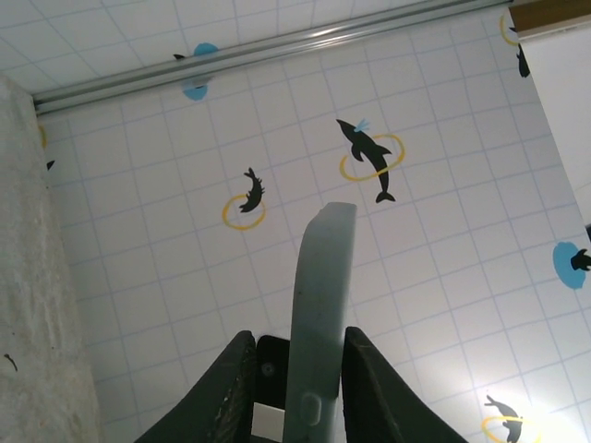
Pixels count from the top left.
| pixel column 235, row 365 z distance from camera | 8.0 centimeters. |
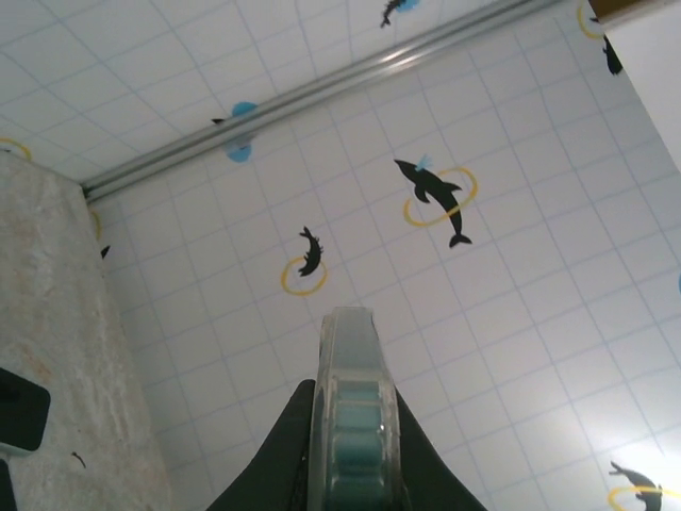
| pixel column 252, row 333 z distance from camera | 71.2 centimeters. |
